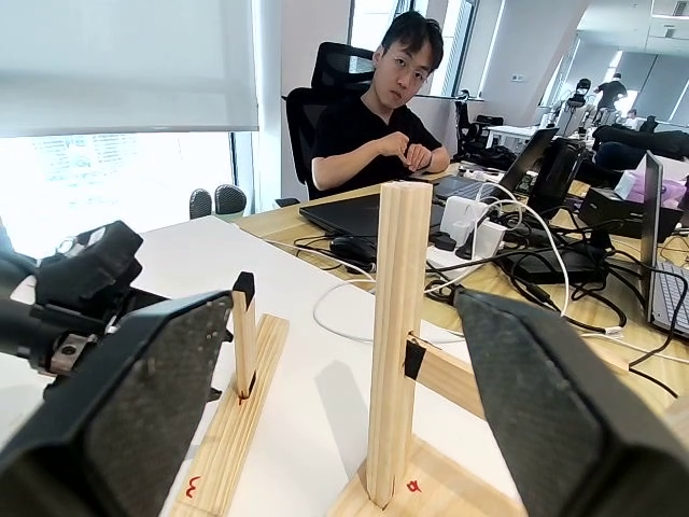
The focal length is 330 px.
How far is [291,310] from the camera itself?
0.447 m

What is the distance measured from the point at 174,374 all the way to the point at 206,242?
0.571m

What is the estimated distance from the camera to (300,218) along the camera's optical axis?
2.489 feet

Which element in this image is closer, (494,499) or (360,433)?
(494,499)

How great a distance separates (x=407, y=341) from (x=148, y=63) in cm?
166.4

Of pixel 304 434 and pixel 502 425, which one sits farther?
pixel 304 434

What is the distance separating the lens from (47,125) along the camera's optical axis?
1171mm

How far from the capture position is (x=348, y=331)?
42.0 centimetres

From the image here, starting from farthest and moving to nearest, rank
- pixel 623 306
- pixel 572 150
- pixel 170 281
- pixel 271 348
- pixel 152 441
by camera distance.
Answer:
pixel 572 150, pixel 623 306, pixel 170 281, pixel 271 348, pixel 152 441

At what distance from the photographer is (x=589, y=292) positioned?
0.591 meters

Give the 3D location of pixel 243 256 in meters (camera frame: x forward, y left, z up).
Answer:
(0.562, 0.173, 0.036)

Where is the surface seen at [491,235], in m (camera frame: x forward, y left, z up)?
(0.592, -0.267, 0.076)

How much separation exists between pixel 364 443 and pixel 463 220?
475 millimetres

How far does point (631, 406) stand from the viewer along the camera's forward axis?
5.0 centimetres

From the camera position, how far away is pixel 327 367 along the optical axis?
364 millimetres

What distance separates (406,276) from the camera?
0.632 feet

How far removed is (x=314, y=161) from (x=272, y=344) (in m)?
0.814

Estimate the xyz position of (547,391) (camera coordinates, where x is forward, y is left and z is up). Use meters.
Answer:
(0.060, -0.037, -0.021)

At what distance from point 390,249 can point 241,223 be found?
581 mm

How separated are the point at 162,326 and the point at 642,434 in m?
0.083

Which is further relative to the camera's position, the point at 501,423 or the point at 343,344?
the point at 343,344

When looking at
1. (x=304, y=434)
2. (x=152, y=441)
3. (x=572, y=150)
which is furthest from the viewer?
(x=572, y=150)

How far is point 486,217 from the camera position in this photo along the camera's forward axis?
59.6cm
